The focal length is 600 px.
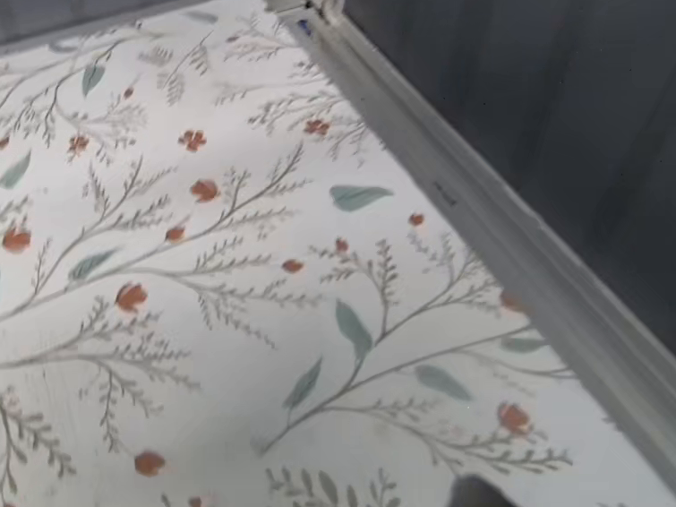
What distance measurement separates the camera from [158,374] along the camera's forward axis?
0.861ft

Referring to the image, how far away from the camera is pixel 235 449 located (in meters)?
0.251

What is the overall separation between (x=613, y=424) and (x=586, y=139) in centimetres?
13.8

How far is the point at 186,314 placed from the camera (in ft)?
0.923

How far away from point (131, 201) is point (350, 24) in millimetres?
274

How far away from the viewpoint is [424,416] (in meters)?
0.272

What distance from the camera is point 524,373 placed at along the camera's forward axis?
0.290 meters

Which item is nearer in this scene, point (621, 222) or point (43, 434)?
point (43, 434)

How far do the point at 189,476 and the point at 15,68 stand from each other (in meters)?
0.290

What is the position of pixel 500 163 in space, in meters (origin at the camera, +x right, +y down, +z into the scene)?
(0.093, -0.054, 0.415)

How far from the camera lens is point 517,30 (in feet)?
1.203

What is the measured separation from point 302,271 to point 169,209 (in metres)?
0.077

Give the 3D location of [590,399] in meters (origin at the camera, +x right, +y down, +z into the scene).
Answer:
(0.091, 0.050, 0.288)

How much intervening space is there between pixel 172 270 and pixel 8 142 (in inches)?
5.58

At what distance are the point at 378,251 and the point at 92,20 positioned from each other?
302 millimetres

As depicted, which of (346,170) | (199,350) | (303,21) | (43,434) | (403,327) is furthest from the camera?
(303,21)

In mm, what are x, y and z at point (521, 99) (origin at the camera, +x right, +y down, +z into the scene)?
(97, -84, 382)

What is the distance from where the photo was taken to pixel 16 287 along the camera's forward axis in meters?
0.275

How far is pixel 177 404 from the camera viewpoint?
0.257 m

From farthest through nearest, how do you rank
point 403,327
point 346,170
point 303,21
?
1. point 303,21
2. point 346,170
3. point 403,327

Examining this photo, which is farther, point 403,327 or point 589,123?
point 589,123

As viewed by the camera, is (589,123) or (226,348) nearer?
(226,348)

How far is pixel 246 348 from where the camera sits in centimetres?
27.7
